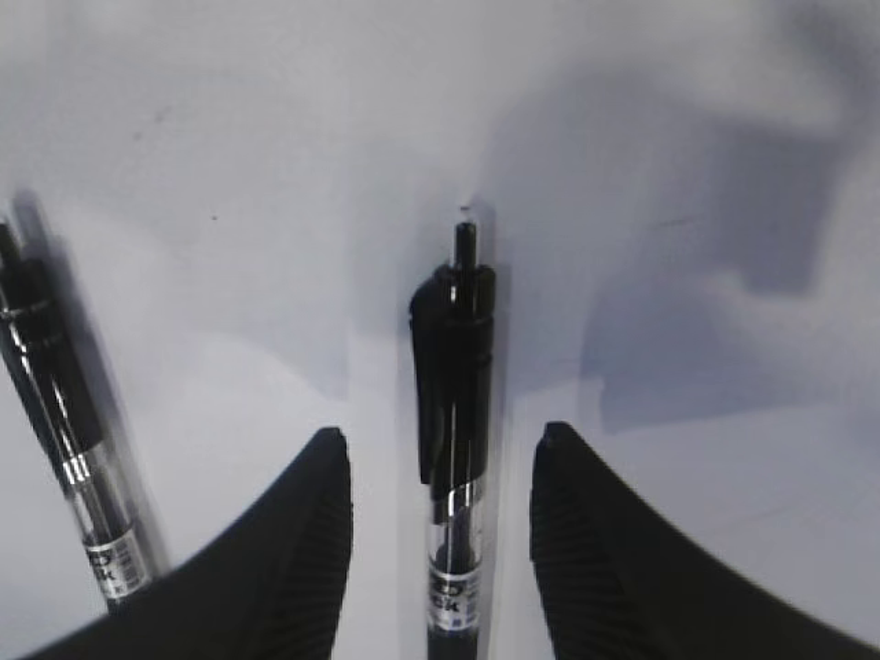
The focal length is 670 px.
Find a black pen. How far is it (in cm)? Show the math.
Position in the image: (455, 454)
Opposite edges: (418, 437), (488, 437)
Apparent size = 488 − 418 = 70 px
True size ≈ 1.4 cm
Distance = focal length × true size ÷ apparent size = 670 × 1.4 ÷ 70 = 13.4 cm
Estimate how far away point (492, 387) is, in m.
0.14
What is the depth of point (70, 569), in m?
0.18
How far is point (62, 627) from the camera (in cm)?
18.8
